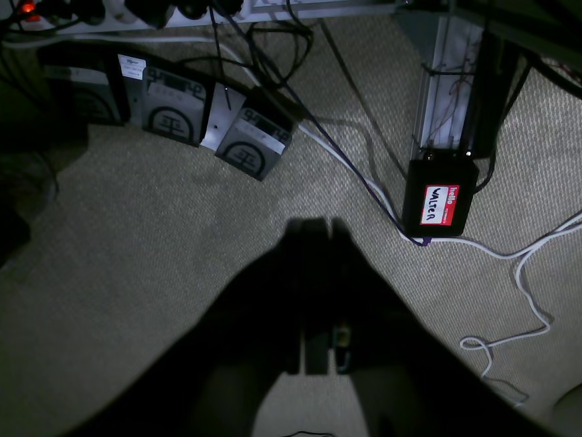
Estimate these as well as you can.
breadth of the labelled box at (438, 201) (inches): 3.5
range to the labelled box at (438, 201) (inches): 19.4
